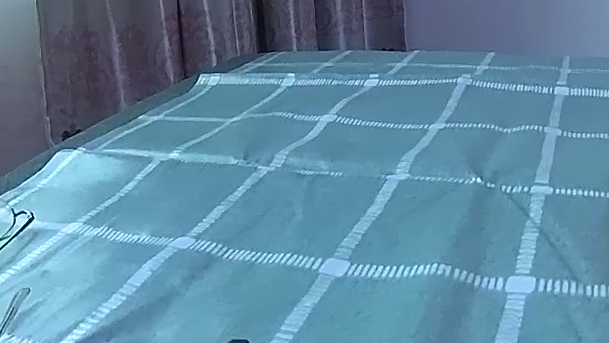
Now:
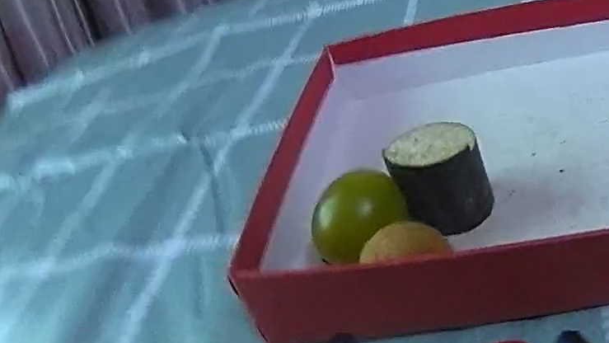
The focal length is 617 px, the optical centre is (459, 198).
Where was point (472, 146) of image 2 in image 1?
out of view
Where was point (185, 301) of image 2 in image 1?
[564, 340]
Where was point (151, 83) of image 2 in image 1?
[395, 110]
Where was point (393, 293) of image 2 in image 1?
out of view
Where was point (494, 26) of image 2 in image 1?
out of view
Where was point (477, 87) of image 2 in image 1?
out of view
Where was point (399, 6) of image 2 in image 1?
out of view
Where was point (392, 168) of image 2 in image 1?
out of view
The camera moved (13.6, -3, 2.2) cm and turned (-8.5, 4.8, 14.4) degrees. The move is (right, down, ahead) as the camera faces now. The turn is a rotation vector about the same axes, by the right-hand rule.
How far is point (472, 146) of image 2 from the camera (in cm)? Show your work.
Match in image 1: out of view, so can't triangulate
Depth by eye ≈ 21.0 cm
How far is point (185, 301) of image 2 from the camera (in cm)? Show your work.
Match in image 1: (564, 340)
Lens distortion: too large to triangulate
Depth by eye ≈ 22.1 cm
